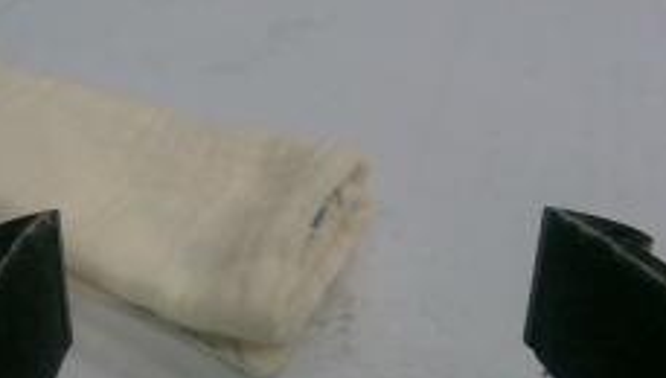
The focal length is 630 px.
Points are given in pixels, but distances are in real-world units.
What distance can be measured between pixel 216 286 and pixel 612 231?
9.0 cm

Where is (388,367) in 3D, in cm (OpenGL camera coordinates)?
(1.4, -4.7, -16.6)

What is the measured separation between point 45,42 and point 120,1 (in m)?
0.047

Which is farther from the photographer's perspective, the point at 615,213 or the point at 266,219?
the point at 615,213

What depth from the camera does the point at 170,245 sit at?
16.5 centimetres

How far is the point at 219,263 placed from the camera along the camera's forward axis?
15.9 cm

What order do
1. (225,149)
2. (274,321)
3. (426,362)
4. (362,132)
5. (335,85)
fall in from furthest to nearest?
(335,85)
(362,132)
(225,149)
(426,362)
(274,321)

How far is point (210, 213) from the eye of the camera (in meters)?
0.178

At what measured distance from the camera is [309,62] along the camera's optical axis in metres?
0.267

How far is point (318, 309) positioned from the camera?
0.177 meters

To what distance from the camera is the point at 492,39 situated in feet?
0.950

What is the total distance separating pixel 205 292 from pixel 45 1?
214 mm

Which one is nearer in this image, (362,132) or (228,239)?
(228,239)

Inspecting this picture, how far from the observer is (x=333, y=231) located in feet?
0.591

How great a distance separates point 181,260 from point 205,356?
26 mm

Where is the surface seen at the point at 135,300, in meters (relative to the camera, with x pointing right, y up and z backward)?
(-0.051, -0.029, -0.157)

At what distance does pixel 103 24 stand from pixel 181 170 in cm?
12.8

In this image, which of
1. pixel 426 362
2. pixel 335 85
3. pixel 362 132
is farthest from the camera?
pixel 335 85

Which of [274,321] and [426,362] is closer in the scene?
[274,321]

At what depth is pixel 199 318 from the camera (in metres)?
0.150

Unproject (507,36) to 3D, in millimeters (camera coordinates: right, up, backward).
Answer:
(73, 65, -292)

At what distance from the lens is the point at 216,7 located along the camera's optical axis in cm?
29.7
